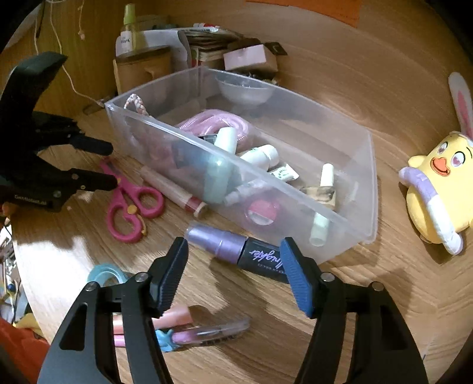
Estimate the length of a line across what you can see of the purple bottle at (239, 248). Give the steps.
Actual size ≈ 2.1 cm
Opposite edges: (234, 264), (244, 236)
Apparent size = √((244 - 234)² + (264 - 236)²) = 30 px
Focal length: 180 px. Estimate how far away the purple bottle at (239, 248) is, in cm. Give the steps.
Depth = focal length × actual size / apparent size = 180 × 2.1 / 30 = 12.6 cm
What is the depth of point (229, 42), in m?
0.227
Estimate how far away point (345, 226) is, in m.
0.085
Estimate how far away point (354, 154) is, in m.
0.191
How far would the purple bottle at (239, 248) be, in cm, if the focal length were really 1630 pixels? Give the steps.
Depth = focal length × actual size / apparent size = 1630 × 2.1 / 30 = 114.1 cm
